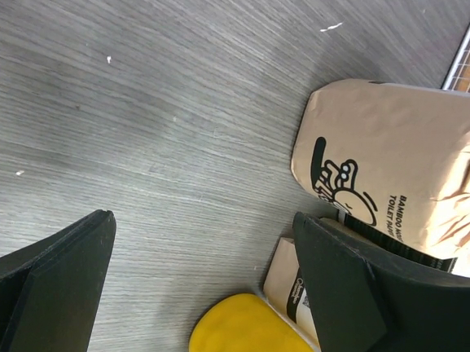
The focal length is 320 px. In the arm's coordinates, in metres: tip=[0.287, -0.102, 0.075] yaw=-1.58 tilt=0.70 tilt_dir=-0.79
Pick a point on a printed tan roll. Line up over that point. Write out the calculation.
Printed tan roll: at (382, 151)
Going straight down, the gripper lands at: (153, 174)
Error right in the image: about 0.116 m
Error up in the image: about 0.016 m
Image right, in the arm's axes = (cos(yaw), sin(yaw)) = (cos(-1.58), sin(-1.58)) = (-0.009, -1.000)
Image up, in the arm's axes = (-sin(yaw), cos(yaw)) = (1.000, -0.009)
Move = error right * image right + error up * image up = 0.116 * (-0.009, -1.000) + 0.016 * (1.000, -0.009) = (0.015, -0.116) m
Target = tip + move = (0.287, -0.102) + (0.015, -0.116) = (0.302, -0.218) m
Distance to move = sqrt(0.015^2 + (-0.116)^2) = 0.117 m
Lined up to begin with (within 0.02 m)? 0.117 >= 0.02, so no
